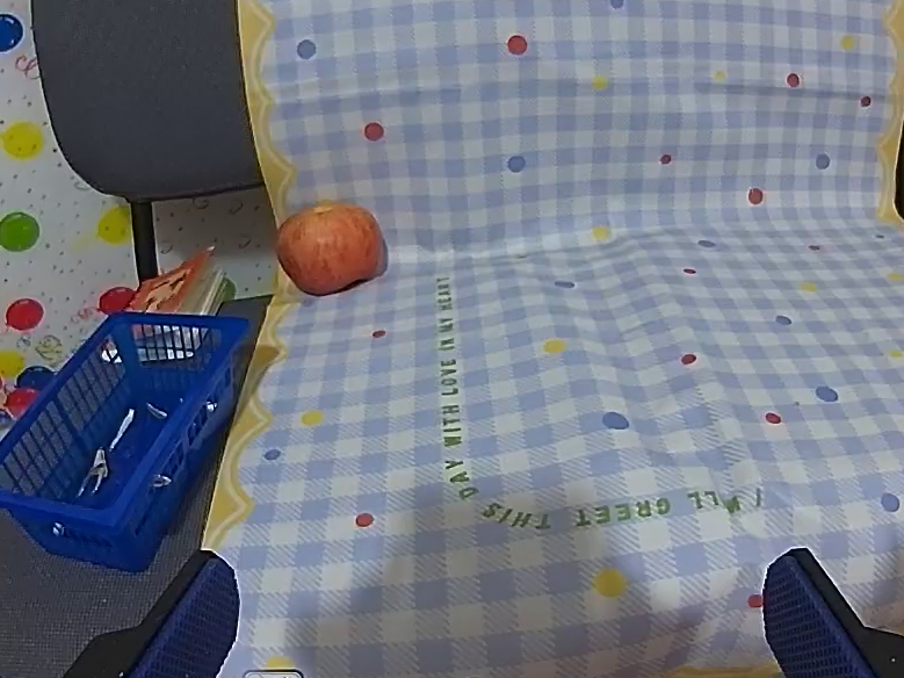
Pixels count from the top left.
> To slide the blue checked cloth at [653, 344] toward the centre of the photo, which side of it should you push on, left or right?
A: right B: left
A
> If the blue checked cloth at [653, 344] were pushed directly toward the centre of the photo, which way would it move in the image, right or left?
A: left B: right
A
